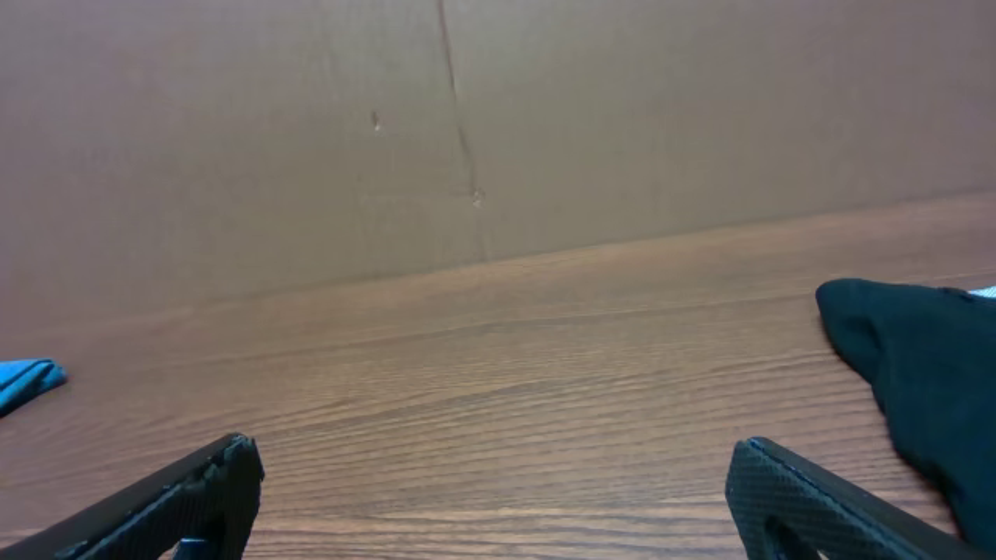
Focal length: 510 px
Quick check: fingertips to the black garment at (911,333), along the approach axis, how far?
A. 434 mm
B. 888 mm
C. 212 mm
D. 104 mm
C
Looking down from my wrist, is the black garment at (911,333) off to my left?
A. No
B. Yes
A
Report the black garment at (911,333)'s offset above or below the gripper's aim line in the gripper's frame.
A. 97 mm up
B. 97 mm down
B
